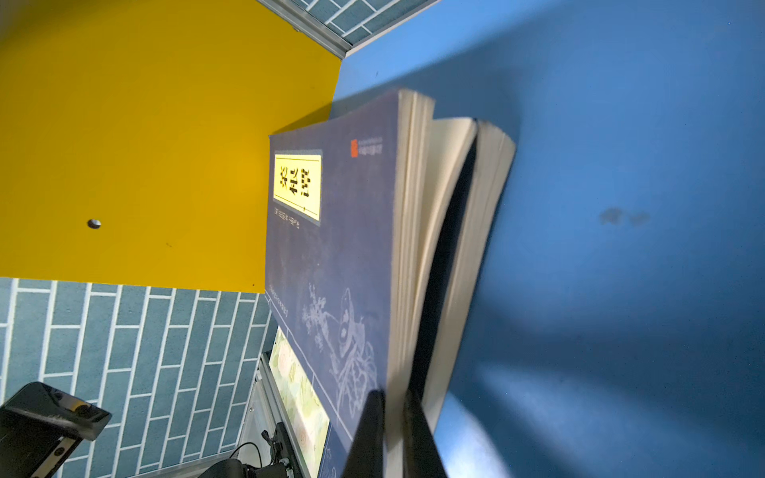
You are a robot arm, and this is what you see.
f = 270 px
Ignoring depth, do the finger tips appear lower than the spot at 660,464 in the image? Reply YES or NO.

NO

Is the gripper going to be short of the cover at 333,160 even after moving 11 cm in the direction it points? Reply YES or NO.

NO

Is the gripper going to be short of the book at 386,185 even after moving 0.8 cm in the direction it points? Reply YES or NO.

YES

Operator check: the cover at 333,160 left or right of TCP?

Left

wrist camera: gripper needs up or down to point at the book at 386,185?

Up

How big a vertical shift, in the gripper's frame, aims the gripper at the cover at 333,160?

Up 6.7 cm

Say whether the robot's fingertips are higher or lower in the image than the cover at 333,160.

Lower

